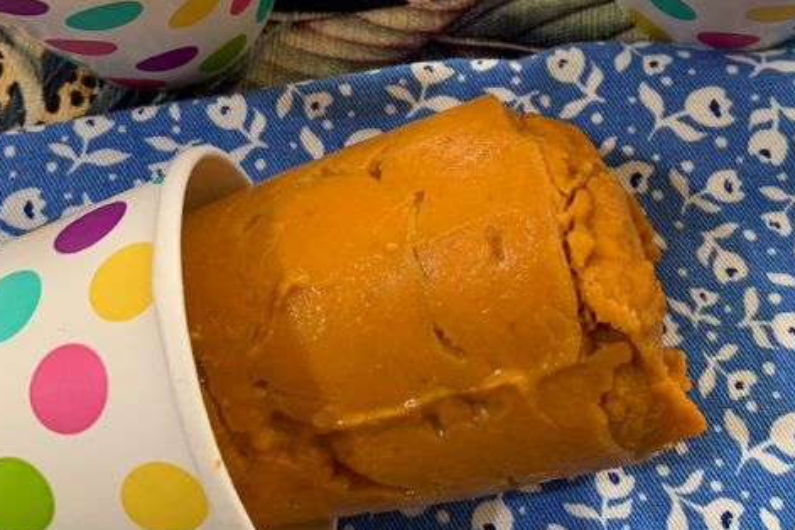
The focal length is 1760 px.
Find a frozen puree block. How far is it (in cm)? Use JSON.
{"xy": [431, 321], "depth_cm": 28.6}
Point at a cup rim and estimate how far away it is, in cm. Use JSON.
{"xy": [193, 390], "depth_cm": 27.8}
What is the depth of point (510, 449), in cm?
30.0
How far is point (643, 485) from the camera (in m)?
0.335
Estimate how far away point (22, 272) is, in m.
0.303
